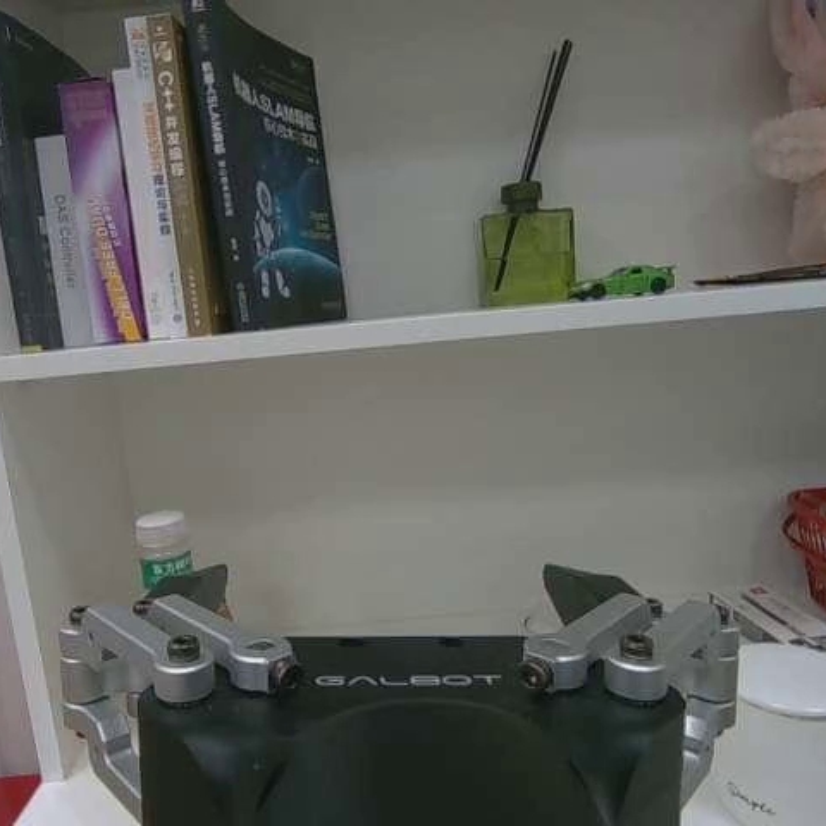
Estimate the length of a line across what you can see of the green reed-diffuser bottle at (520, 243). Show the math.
True span ~ 8.8 cm
Edge pixels: (482, 243), (573, 243)
Span in pixels = 573 - 482 = 91 px
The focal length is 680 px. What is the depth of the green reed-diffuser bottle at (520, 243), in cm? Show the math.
Depth = focal length * true span / span in pixels = 680 * 8.8 / 91 = 65.8 cm
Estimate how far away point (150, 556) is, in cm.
47.1
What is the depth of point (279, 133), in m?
0.596
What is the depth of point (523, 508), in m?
0.745
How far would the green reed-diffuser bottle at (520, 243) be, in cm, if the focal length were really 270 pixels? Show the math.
Depth = focal length * true span / span in pixels = 270 * 8.8 / 91 = 26.1 cm
